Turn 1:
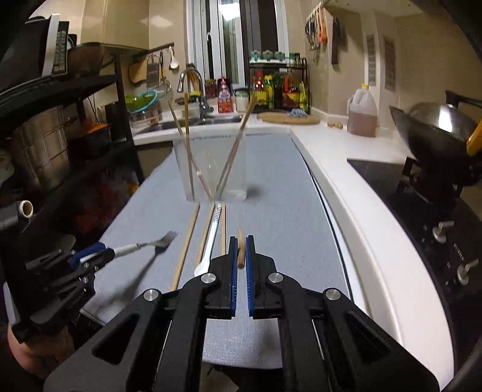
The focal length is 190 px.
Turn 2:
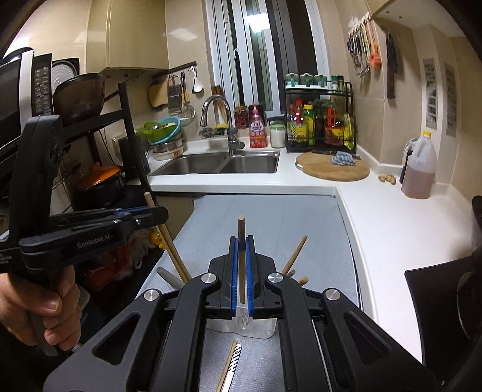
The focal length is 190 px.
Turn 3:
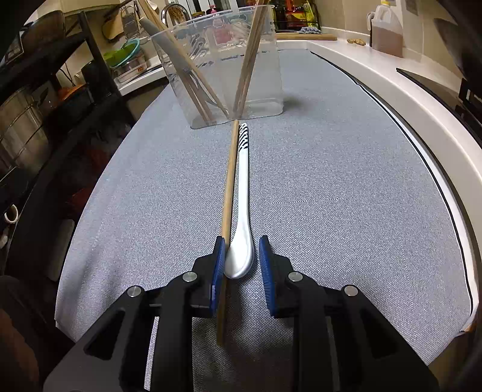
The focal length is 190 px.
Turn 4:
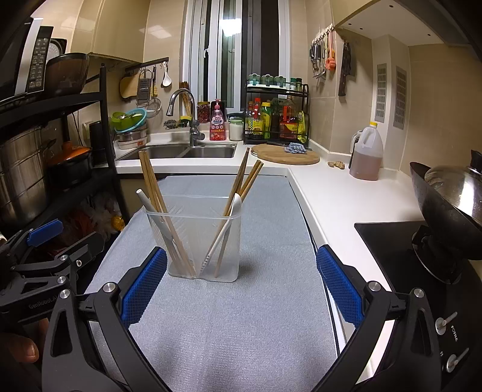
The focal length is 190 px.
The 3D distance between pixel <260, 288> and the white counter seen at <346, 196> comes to 406 mm.
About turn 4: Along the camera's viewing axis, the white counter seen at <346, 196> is 521 mm out.
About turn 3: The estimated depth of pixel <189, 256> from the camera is 137 mm.
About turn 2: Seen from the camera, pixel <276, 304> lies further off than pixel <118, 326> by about 22 mm.
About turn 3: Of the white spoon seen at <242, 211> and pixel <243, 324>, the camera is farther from the white spoon seen at <242, 211>.
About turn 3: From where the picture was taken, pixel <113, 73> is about 808 mm away.
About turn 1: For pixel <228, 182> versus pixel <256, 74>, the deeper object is pixel <256, 74>.
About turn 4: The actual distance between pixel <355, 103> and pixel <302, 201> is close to 595 mm.
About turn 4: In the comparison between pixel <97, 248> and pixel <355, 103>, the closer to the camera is pixel <97, 248>.
